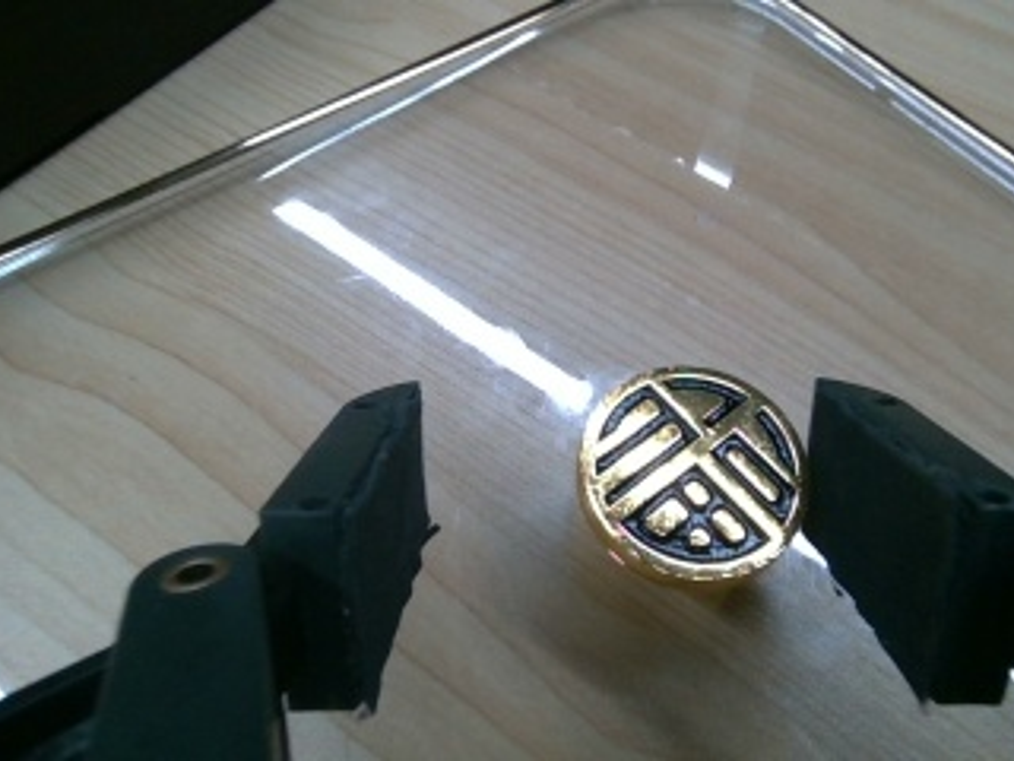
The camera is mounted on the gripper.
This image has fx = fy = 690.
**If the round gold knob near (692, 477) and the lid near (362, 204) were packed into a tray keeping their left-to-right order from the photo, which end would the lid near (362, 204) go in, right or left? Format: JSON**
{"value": "left"}

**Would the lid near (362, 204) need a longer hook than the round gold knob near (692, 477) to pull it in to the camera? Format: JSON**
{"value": "yes"}

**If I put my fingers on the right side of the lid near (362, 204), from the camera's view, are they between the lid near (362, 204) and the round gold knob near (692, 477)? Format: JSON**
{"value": "yes"}

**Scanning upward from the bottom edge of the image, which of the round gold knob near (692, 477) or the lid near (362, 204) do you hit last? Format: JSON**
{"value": "the lid"}

